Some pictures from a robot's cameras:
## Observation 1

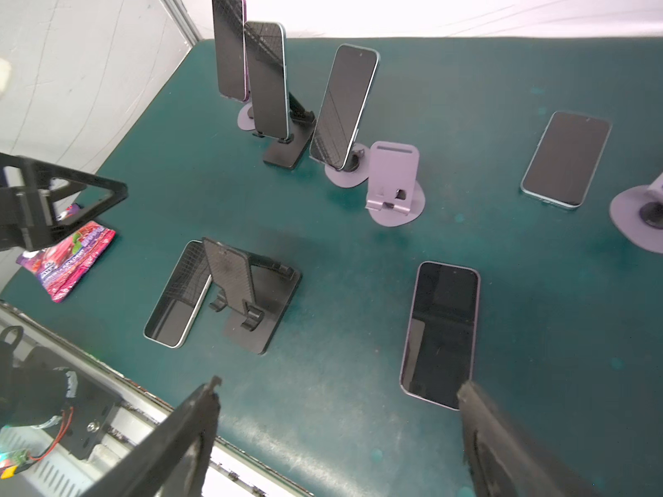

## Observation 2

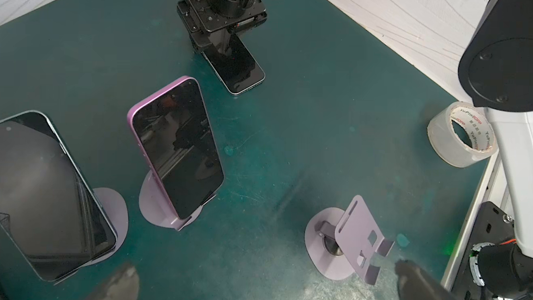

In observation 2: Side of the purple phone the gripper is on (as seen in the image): right
